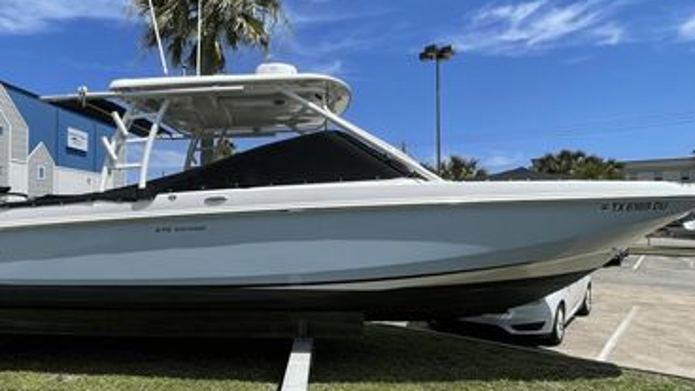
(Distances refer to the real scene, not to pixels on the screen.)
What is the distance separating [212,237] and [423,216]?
4.89 ft

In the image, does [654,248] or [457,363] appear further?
[654,248]

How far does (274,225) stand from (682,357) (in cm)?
397

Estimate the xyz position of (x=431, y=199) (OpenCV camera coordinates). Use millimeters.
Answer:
(554, 26, 4416)

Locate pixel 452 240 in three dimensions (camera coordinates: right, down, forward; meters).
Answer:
(0.70, 0.31, 4.47)

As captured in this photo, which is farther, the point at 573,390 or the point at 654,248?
the point at 654,248

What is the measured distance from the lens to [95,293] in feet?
15.3

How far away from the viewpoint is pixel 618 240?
473 centimetres

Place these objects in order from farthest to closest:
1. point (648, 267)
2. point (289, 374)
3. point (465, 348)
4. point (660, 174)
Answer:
point (660, 174) > point (648, 267) > point (465, 348) > point (289, 374)

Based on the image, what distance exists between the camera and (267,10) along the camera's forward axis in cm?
1387

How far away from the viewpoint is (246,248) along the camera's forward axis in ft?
14.7

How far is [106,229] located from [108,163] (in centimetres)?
86

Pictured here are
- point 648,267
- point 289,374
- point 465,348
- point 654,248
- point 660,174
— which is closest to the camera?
point 289,374

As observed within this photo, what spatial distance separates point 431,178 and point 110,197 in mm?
2363

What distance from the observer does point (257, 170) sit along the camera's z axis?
4735 mm

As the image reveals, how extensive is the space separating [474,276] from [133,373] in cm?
265

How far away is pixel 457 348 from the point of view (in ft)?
19.1

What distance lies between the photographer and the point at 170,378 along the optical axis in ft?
14.9

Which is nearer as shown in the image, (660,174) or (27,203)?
(27,203)

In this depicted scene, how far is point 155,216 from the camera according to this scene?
4.47 metres

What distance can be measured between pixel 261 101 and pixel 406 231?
195cm

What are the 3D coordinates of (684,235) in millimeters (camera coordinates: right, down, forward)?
(16801, 2016, 34628)

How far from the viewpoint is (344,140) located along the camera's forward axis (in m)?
4.94
